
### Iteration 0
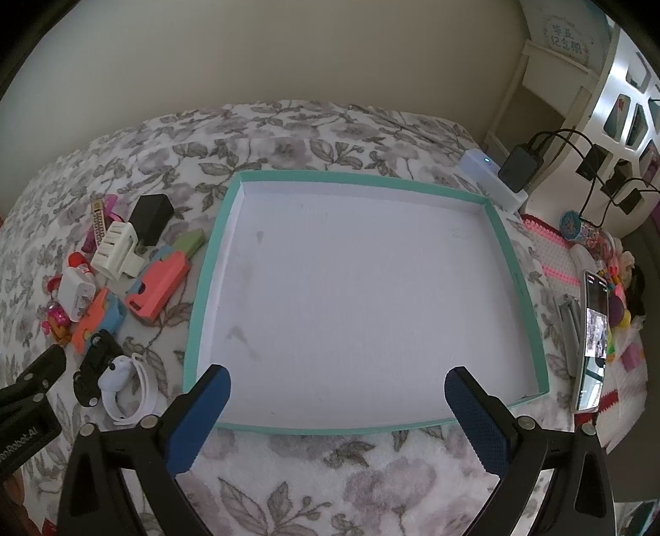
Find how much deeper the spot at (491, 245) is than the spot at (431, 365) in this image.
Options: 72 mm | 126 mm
72 mm

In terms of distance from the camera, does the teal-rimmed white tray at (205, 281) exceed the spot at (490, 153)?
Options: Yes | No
No

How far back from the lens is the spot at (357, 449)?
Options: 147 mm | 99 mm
147 mm

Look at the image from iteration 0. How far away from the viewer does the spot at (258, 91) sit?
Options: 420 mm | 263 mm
420 mm

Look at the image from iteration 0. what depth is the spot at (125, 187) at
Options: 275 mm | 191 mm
275 mm


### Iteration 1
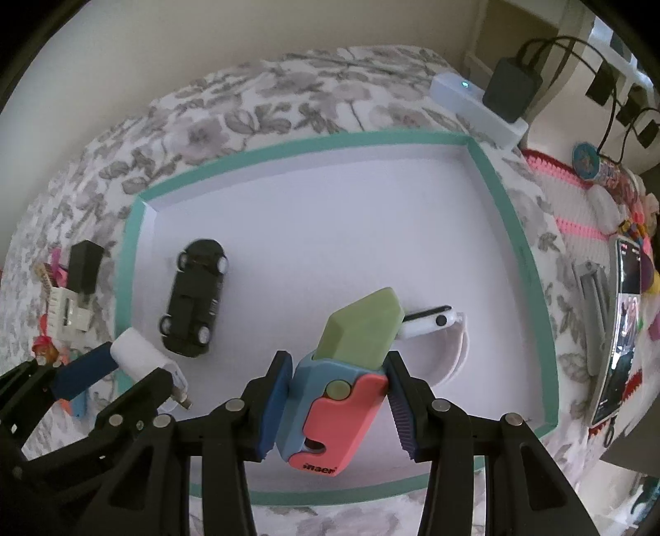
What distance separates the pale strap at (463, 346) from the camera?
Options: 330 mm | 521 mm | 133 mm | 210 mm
133 mm

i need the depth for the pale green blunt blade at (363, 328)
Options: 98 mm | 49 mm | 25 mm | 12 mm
98 mm


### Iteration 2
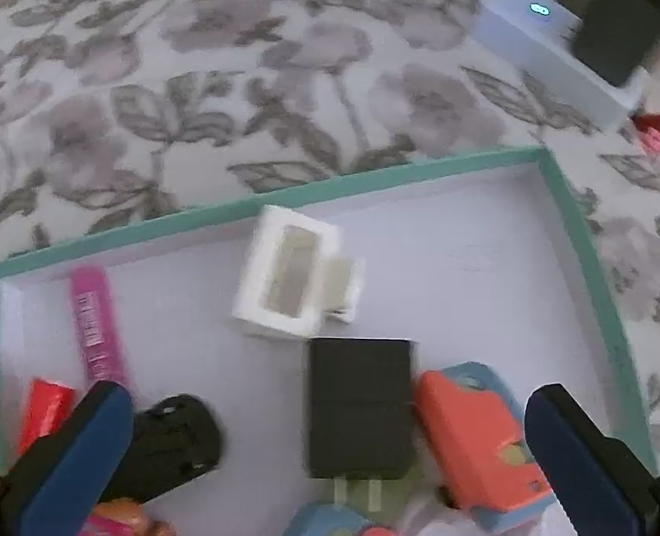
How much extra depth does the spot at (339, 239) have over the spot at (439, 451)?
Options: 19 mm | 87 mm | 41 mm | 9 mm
41 mm

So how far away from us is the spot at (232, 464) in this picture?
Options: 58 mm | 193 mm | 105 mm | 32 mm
193 mm

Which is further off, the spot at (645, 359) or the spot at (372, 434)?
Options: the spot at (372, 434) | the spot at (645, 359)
the spot at (645, 359)


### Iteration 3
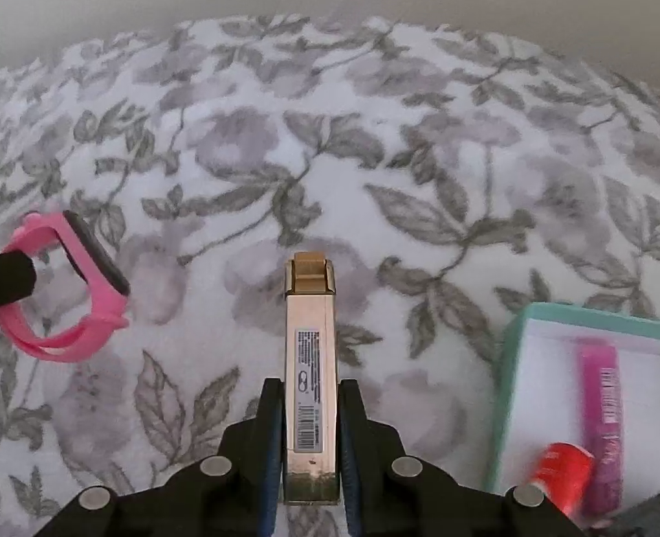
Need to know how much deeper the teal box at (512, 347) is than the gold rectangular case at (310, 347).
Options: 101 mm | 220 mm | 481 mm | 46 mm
46 mm

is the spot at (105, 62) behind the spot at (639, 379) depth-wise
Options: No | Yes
Yes


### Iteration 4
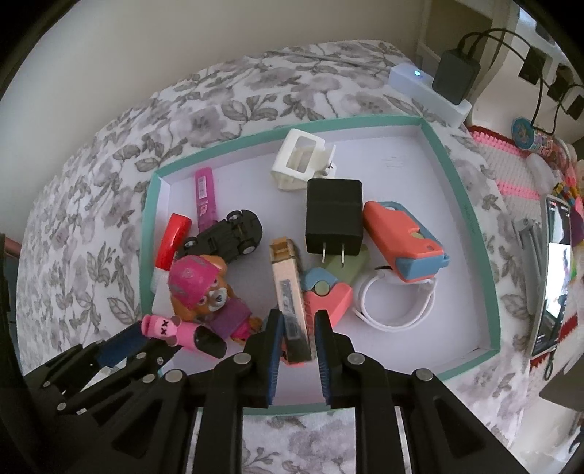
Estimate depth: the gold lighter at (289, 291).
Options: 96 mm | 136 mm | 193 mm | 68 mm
136 mm

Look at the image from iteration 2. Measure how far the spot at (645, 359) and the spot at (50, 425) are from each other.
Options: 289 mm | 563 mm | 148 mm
289 mm

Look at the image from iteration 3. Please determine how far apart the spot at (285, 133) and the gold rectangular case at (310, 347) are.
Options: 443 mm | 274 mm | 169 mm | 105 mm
169 mm


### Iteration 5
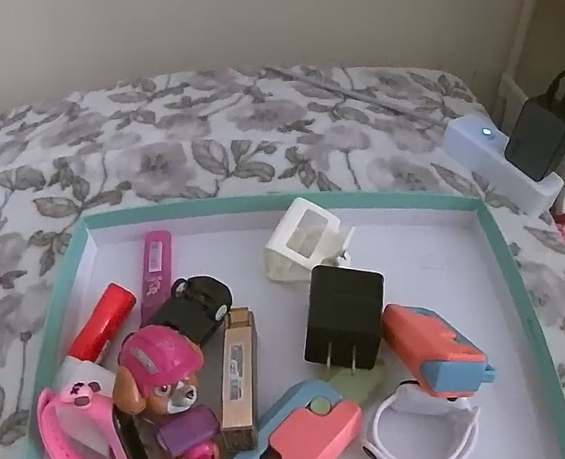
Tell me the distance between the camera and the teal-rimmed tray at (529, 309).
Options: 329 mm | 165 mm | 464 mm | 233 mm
233 mm

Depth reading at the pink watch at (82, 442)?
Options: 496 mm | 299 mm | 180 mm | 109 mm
180 mm

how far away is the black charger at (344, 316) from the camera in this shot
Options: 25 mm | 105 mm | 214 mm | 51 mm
214 mm

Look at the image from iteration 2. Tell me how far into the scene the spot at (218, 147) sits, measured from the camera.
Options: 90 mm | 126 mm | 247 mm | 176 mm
247 mm

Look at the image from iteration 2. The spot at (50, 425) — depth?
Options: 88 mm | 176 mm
176 mm

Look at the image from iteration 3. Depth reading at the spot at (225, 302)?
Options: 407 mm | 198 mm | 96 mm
198 mm

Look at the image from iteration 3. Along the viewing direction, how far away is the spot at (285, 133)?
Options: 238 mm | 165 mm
238 mm

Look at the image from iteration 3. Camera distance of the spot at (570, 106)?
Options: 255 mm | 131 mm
255 mm

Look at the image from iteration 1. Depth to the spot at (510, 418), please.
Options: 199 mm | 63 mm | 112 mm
63 mm

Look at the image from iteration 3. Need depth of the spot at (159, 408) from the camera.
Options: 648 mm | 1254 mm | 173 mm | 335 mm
173 mm

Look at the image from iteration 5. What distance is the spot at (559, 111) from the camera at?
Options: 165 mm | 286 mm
286 mm

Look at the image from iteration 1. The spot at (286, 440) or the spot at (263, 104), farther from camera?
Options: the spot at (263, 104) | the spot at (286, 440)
the spot at (263, 104)

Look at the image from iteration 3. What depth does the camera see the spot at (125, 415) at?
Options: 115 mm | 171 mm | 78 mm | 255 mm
171 mm

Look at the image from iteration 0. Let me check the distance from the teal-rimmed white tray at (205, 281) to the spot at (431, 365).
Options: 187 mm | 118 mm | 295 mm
187 mm

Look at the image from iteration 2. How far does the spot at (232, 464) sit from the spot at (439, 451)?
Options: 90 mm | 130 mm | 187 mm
90 mm

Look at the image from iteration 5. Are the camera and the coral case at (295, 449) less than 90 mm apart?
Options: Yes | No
No

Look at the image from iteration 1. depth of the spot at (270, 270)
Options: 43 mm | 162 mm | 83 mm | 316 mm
162 mm

